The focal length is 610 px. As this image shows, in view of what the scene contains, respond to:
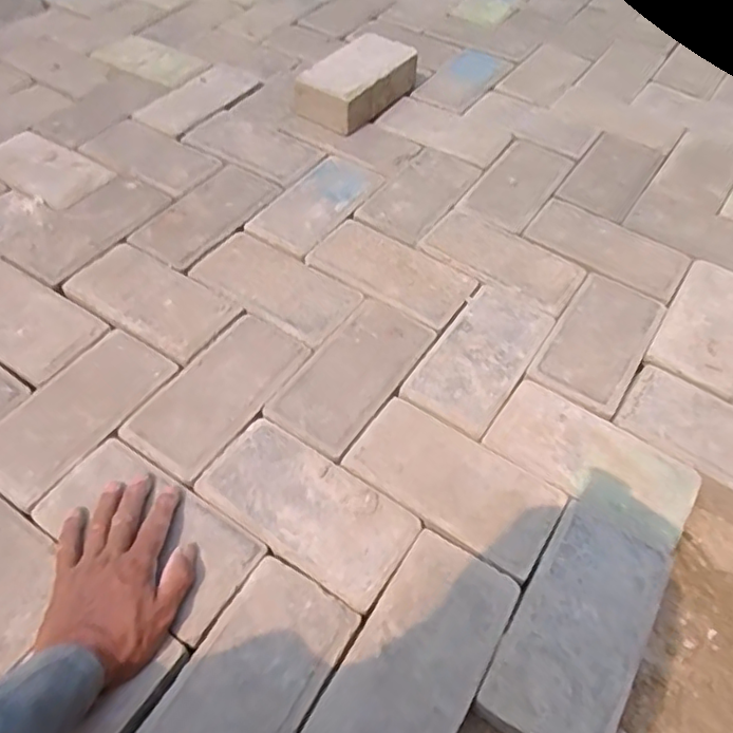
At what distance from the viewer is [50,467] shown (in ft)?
1.99

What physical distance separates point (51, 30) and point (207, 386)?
1007 millimetres

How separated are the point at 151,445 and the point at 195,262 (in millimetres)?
276

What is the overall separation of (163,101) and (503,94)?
0.59m

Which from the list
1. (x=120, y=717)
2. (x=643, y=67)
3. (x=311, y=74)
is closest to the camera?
(x=120, y=717)

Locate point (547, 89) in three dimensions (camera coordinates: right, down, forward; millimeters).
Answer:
(328, -502, 1110)

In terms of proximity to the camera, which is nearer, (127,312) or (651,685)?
(651,685)

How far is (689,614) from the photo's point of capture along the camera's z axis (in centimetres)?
59.9

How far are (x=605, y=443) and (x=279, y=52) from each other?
0.96m

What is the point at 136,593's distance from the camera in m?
0.50

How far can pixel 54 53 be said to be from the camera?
3.801 ft

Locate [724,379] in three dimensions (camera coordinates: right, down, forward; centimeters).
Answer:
(41.0, 1.5, 70.2)

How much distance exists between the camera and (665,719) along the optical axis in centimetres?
54.5

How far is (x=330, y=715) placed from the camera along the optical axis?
48.8 centimetres

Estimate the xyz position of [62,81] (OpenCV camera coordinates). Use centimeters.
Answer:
(-53.1, -49.8, 107.2)

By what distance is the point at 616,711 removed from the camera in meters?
0.49

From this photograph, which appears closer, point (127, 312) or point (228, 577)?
point (228, 577)

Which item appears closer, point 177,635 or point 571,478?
point 177,635

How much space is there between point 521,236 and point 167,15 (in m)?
0.94

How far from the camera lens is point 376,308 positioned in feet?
2.48

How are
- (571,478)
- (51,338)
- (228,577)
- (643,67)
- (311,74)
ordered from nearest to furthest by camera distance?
(228,577) → (571,478) → (51,338) → (311,74) → (643,67)

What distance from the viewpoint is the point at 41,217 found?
83.5 cm

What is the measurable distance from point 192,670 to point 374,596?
0.16m
